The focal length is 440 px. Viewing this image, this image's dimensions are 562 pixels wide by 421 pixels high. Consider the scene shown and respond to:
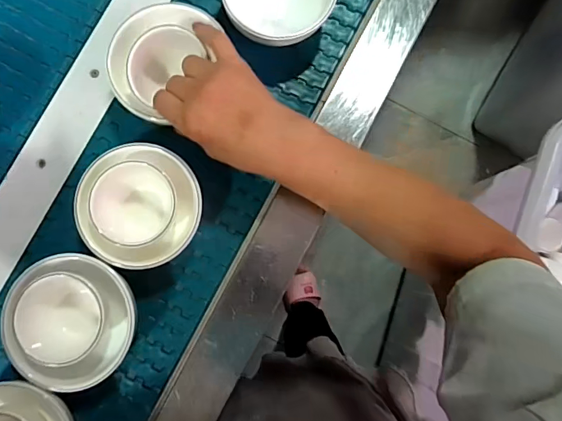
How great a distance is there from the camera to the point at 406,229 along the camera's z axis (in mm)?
352

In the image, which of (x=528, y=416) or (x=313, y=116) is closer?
(x=528, y=416)

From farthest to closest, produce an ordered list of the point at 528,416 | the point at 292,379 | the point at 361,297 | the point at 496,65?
the point at 496,65
the point at 361,297
the point at 292,379
the point at 528,416

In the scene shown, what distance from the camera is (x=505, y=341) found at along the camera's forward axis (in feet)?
0.95

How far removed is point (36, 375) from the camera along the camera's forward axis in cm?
36.7

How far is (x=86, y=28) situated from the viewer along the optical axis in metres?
0.45

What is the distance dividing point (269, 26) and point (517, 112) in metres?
1.07

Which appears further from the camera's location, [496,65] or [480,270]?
[496,65]

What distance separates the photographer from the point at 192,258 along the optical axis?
44.2 cm

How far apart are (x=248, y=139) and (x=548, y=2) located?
1.27 metres

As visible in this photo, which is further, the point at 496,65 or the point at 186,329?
the point at 496,65

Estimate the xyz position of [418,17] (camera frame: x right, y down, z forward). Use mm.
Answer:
(133, -190, 446)

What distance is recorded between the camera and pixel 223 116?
1.140ft

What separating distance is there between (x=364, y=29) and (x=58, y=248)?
0.38 m

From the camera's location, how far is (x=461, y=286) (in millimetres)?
354

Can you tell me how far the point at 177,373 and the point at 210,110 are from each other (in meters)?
0.24

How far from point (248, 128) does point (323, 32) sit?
19.8cm

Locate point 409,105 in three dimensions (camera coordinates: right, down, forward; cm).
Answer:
(46.3, -38.6, 165.9)

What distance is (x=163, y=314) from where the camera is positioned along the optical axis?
0.43 m

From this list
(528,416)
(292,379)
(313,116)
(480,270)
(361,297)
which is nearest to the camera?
(528,416)

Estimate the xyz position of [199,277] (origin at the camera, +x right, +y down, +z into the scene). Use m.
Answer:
(-0.084, 0.068, 0.441)

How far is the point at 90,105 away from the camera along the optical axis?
442mm

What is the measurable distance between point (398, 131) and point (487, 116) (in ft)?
0.88
